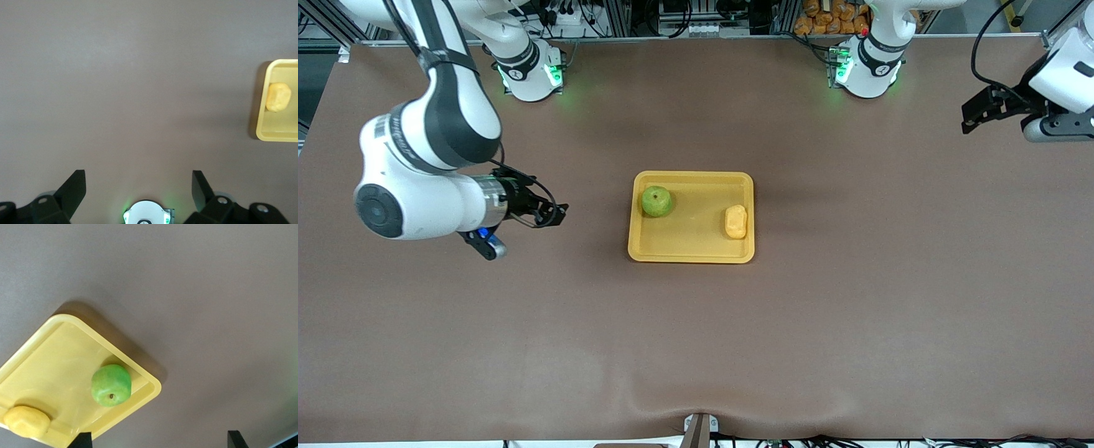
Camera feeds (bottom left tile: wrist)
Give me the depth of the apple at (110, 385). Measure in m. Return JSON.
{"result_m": 0.421}
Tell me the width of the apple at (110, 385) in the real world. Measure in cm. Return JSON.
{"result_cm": 7.4}
